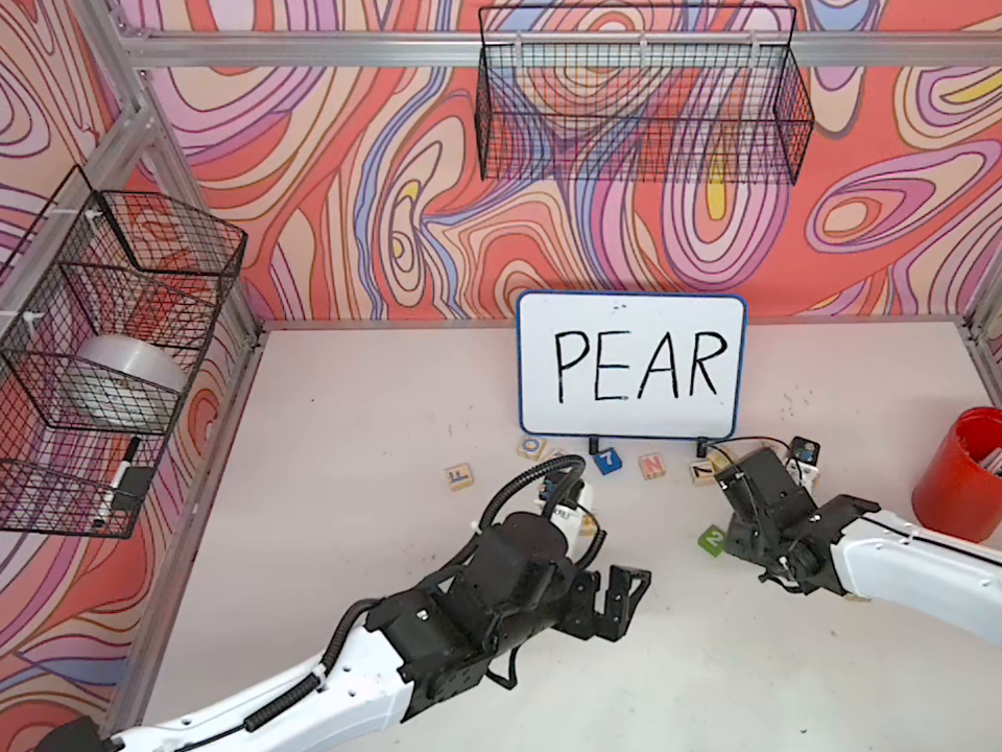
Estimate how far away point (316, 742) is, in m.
0.500
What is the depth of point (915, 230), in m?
1.145
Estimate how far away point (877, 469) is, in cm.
105.6
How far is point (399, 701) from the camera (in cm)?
53.1
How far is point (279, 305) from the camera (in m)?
1.234
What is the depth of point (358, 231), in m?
1.131
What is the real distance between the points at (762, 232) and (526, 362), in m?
0.419
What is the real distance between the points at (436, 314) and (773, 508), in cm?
72.3
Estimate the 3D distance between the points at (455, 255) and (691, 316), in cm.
39.4
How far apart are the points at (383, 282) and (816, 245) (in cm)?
67.1
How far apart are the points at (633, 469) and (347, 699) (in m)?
0.600
